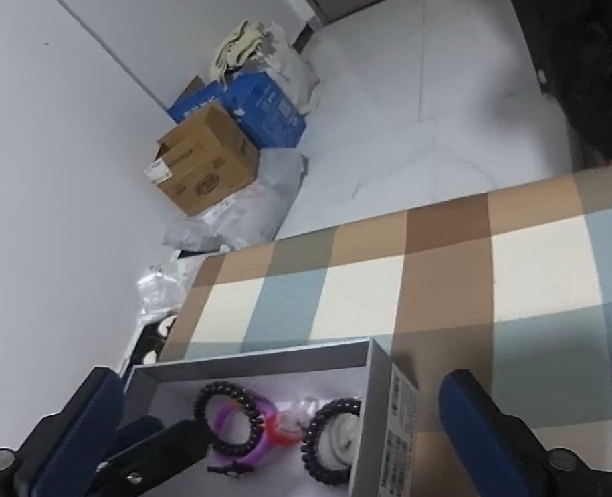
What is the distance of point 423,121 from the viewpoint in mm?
1108

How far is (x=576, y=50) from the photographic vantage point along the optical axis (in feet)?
0.971

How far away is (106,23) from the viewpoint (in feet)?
3.694

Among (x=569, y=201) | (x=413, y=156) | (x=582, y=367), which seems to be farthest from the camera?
(x=413, y=156)

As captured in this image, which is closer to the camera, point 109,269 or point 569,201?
point 569,201

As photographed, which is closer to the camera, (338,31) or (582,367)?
(582,367)

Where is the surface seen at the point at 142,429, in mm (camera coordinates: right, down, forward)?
(-83, 93, 187)

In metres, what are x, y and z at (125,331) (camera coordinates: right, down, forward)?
(-0.506, 0.233, 1.067)

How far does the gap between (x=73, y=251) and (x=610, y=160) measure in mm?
1143

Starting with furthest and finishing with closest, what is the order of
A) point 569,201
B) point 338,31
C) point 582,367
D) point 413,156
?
point 338,31, point 413,156, point 569,201, point 582,367

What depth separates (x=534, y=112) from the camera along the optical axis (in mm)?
872

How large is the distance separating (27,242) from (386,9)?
78.53 inches

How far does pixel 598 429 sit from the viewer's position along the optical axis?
13.8 cm

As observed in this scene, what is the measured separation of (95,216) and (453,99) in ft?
3.519

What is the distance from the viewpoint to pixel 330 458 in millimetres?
207

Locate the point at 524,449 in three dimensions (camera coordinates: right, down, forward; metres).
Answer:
(0.047, 0.042, 0.071)

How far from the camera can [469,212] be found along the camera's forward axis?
0.268 m

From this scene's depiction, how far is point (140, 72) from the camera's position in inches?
48.64

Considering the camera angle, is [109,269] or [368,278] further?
[109,269]

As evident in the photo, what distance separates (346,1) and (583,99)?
220.4cm

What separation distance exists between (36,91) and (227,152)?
1.938 ft

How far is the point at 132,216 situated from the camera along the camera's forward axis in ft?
3.741

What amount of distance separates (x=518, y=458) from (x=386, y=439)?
102mm
